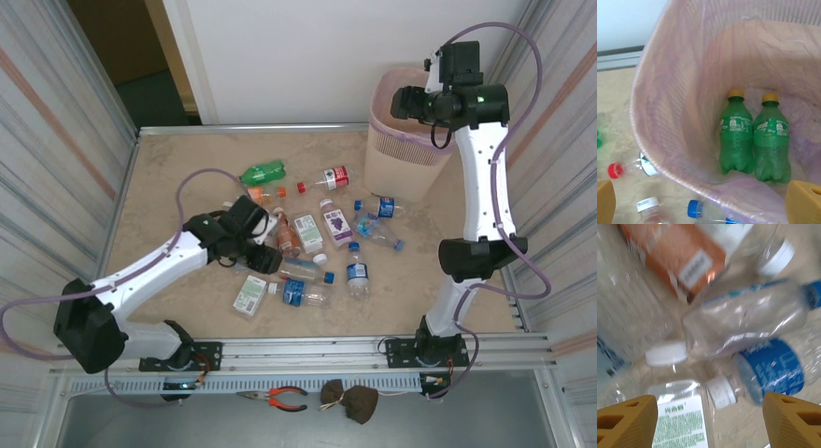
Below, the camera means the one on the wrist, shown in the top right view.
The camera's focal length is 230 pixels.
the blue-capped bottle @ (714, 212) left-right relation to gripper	Right.
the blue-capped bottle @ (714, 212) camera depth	39 cm.
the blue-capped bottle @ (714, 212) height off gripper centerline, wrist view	Down by 26 cm.
